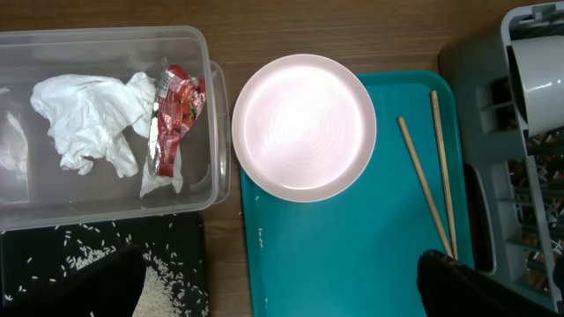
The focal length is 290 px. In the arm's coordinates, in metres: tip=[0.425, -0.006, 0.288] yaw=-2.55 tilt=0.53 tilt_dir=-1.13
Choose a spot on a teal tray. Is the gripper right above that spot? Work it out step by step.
Teal tray: at (333, 262)
Where the gripper would land: (262, 198)
Error right in the image ≈ 0.098 m
Error up in the image ≈ -0.087 m
Image right, in the arm's axes = (cos(yaw), sin(yaw)) = (cos(-2.55), sin(-2.55)) = (-0.830, -0.558)
Image up, in the arm's axes = (-sin(yaw), cos(yaw)) = (0.558, -0.830)
Move = error right × image right + error up × image up = 0.098 × (-0.830, -0.558) + (-0.087) × (0.558, -0.830) = (-0.130, 0.018) m
New position = tip + move = (0.425, -0.006) + (-0.130, 0.018) = (0.295, 0.012) m
Length of the move = √((-0.130)² + 0.018²) = 0.131 m
Lined up (within 0.02 m)? 0.131 ≥ 0.02, so no
